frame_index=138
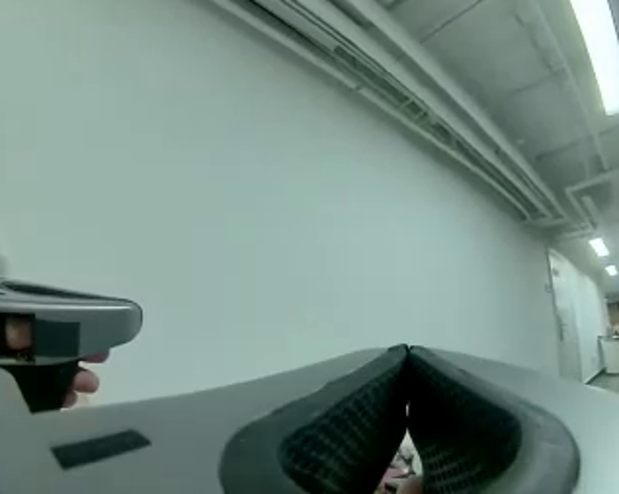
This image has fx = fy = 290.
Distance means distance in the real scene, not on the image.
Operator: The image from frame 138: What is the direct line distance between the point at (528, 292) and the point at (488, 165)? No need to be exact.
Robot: Around 1.5 metres.
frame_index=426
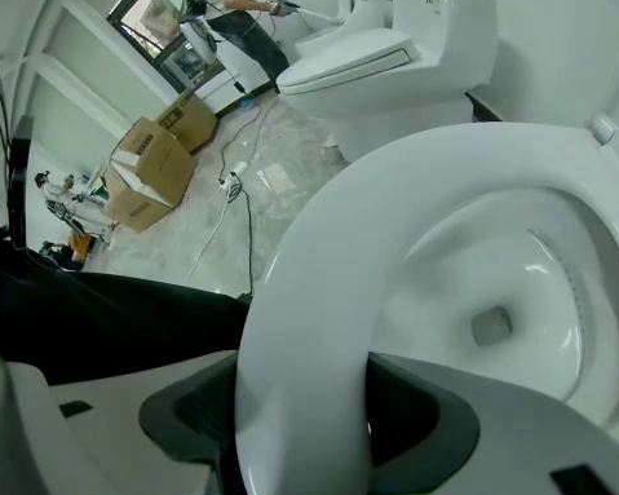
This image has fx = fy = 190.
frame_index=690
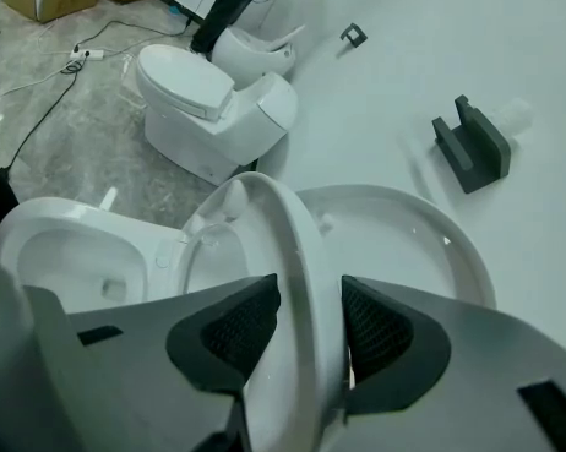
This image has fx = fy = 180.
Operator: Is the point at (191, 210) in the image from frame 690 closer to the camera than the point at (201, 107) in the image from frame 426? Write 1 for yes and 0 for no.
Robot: 1
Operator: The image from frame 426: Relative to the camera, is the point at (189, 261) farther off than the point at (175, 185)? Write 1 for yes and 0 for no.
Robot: 0
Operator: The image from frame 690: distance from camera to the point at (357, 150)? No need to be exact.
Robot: Around 0.5 metres.
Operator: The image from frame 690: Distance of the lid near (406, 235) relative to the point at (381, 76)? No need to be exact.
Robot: Around 0.7 metres.
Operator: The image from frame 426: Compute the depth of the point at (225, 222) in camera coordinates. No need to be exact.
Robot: Around 1.0 metres.
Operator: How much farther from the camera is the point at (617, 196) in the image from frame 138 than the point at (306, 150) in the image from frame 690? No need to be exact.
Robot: 1.2 metres.
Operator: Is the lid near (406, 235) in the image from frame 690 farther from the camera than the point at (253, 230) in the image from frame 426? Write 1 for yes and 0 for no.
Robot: 0
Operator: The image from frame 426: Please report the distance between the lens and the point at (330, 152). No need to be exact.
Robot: Around 0.9 metres.
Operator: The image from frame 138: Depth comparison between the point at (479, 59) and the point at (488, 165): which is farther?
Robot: The point at (488, 165).
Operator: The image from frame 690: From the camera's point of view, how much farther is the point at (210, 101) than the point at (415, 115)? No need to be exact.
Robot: Around 0.2 metres.
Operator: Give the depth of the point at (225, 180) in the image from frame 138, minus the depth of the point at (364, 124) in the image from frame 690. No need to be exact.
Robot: 0.6 metres.
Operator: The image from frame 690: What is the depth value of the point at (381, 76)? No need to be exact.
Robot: Around 0.5 metres.
